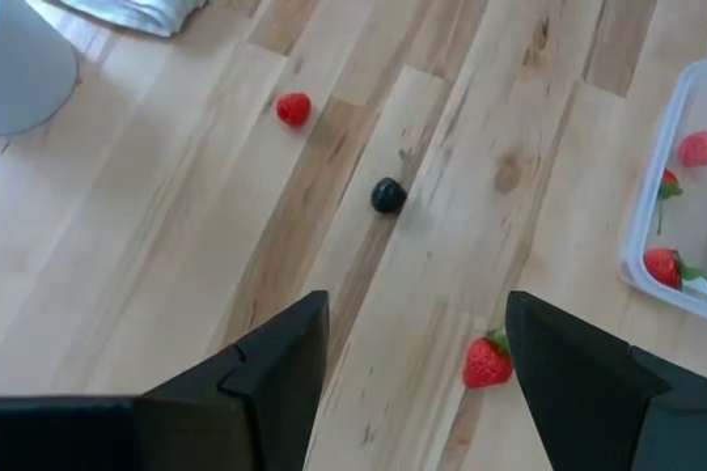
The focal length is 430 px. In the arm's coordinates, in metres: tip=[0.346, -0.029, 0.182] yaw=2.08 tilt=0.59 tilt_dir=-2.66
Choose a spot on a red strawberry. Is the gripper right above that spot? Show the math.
Red strawberry: at (487, 368)
Going straight down, the gripper lands at: (398, 334)
Offset right in the picture: about 0.056 m
Offset up in the picture: about -0.022 m
Picture right, in the arm's axes = (cos(yaw), sin(yaw)) = (cos(2.08), sin(2.08)) = (-0.487, 0.873)
Picture up, in the arm's axes = (-sin(yaw), cos(yaw)) = (-0.873, -0.487)
Move = offset right * picture right + offset up * picture up = 0.056 * (-0.487, 0.873) + (-0.022) * (-0.873, -0.487) = (-0.008, 0.060) m
New position = tip + move = (0.346, -0.029) + (-0.008, 0.060) = (0.338, 0.031) m
Length of the move = sqrt((-0.008)^2 + 0.060^2) = 0.061 m
Lined up (within 0.02 m)? 0.061 >= 0.02, so no
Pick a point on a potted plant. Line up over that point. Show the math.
Potted plant: at (20, 54)
Going straight down, the gripper lands at: (398, 334)
Offset right in the picture: about -0.259 m
Offset up in the picture: about 0.186 m
Picture right, in the arm's axes = (cos(yaw), sin(yaw)) = (cos(2.08), sin(2.08)) = (-0.487, 0.873)
Picture up, in the arm's axes = (-sin(yaw), cos(yaw)) = (-0.873, -0.487)
Move = offset right * picture right + offset up * picture up = -0.259 * (-0.487, 0.873) + 0.186 * (-0.873, -0.487) = (-0.036, -0.317) m
New position = tip + move = (0.346, -0.029) + (-0.036, -0.317) = (0.310, -0.346) m
Length of the move = sqrt((-0.036)^2 + (-0.317)^2) = 0.319 m
Lined up already (within 0.02 m)? 0.319 >= 0.02, so no
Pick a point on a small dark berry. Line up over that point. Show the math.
Small dark berry: at (389, 195)
Going straight down, the gripper lands at: (398, 334)
Offset right in the picture: about -0.006 m
Offset up in the picture: about 0.095 m
Picture right, in the arm's axes = (cos(yaw), sin(yaw)) = (cos(2.08), sin(2.08)) = (-0.487, 0.873)
Picture up, in the arm's axes = (-sin(yaw), cos(yaw)) = (-0.873, -0.487)
Move = offset right * picture right + offset up * picture up = -0.006 * (-0.487, 0.873) + 0.095 * (-0.873, -0.487) = (-0.080, -0.052) m
New position = tip + move = (0.346, -0.029) + (-0.080, -0.052) = (0.266, -0.081) m
Length of the move = sqrt((-0.080)^2 + (-0.052)^2) = 0.095 m
Lined up already (within 0.02 m)? 0.095 >= 0.02, so no
